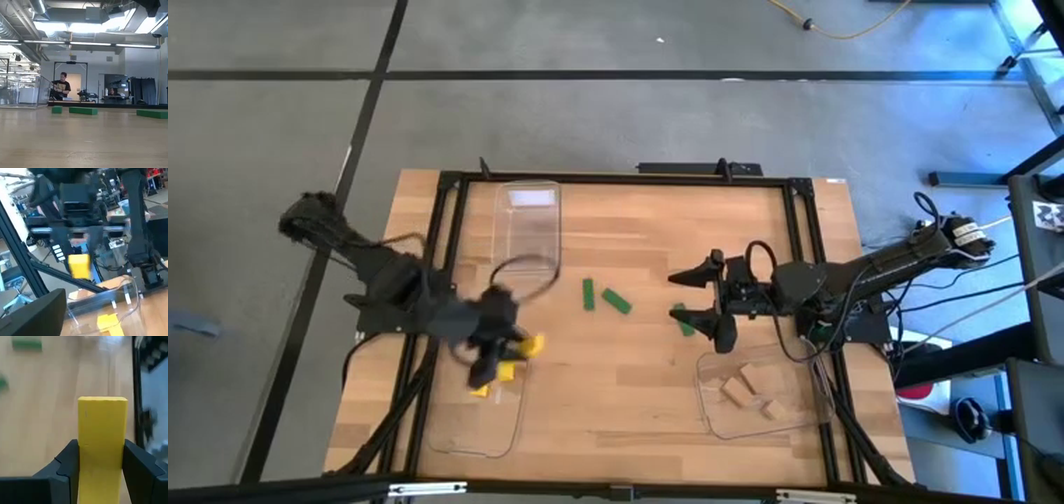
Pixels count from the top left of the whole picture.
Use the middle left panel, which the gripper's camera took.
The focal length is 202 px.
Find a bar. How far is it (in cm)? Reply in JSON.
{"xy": [79, 266], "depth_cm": 33.3}
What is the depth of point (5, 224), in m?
0.573
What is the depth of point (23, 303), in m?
2.860
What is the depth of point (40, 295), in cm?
65.2
